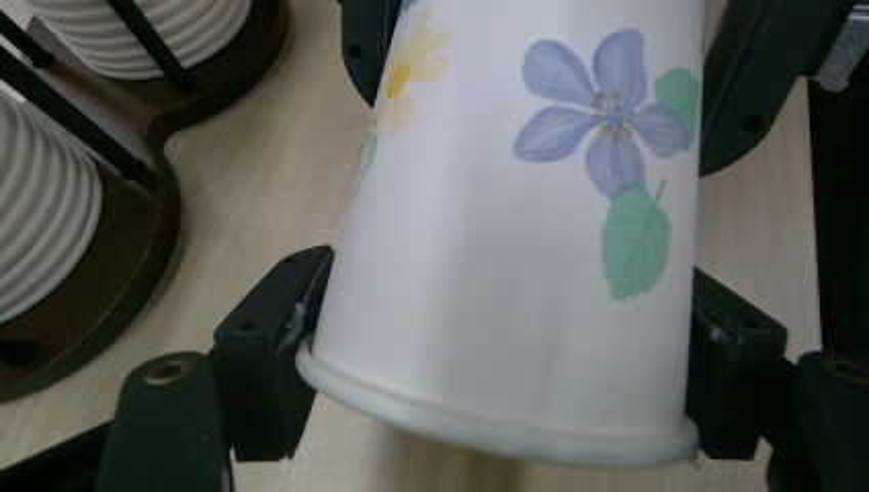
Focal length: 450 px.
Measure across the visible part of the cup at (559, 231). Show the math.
Real size ≈ 4.6 cm
Endpoints: (345, 228), (695, 233)
Size in pixels = √((695 - 345)² + (233 - 228)²) = 350 px
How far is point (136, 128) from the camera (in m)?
0.16
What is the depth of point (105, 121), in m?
0.16
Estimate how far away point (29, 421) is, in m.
0.13
